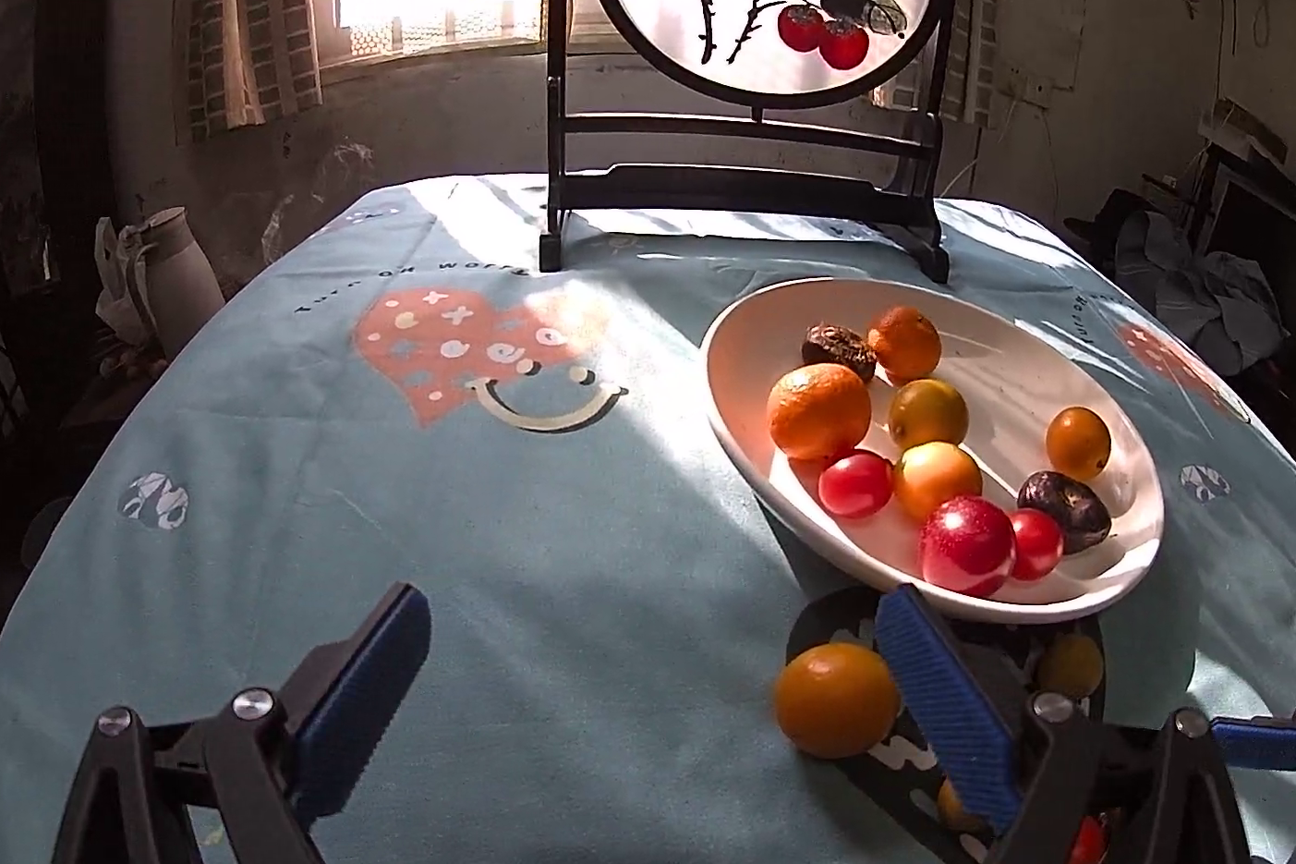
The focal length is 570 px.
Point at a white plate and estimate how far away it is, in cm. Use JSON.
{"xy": [1012, 380], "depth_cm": 31.6}
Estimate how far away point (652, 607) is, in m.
0.20
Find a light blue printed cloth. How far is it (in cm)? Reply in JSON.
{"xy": [582, 839], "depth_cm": 13.1}
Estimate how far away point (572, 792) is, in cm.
14.2
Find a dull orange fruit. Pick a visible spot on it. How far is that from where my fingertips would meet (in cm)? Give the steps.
Where the fingertips would meet: pixel (650, 574), depth ≈ 13.1 cm
Dull orange fruit: pixel (817, 409), depth ≈ 22.4 cm
Ahead = object depth − fingertip depth = 22.4 − 13.1 = 9.3 cm
Right of the fingertips ≈ 6.8 cm
Down from the fingertips ≈ -4.2 cm
Total distance = √(ahead² + right² + down²) = √(9.3² + 6.8² + (-4.2)²) = 12.3 cm
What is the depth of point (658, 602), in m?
0.20
